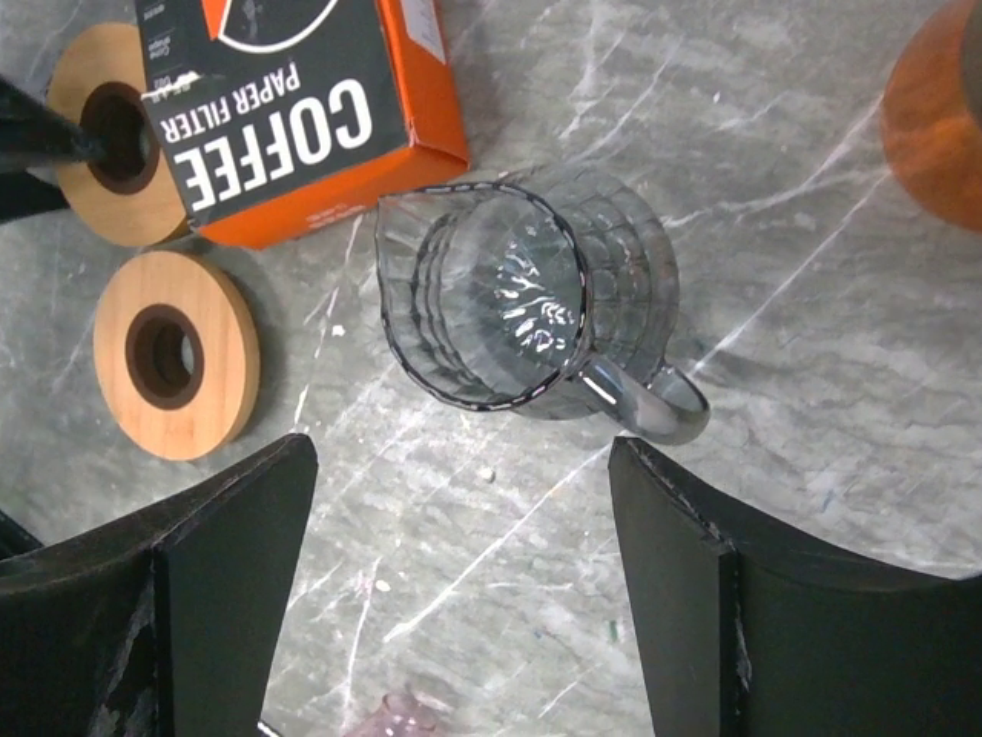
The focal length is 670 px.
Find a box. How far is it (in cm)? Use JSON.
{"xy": [301, 99], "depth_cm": 28.8}
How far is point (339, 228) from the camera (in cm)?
35.2
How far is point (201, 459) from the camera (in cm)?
41.2
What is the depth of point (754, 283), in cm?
27.6
